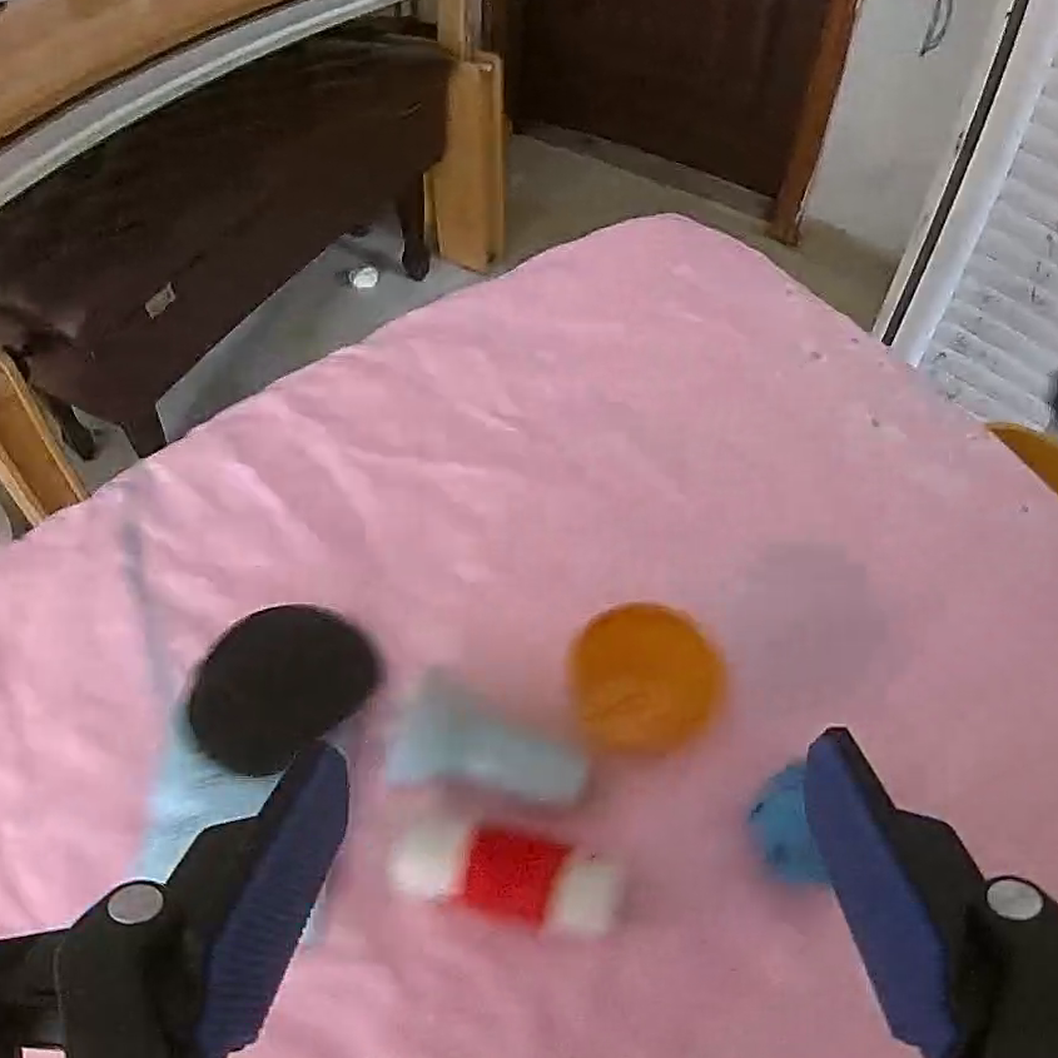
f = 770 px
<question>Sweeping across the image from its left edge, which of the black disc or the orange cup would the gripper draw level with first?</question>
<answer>the black disc</answer>
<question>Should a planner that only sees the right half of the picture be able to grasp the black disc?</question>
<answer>no</answer>
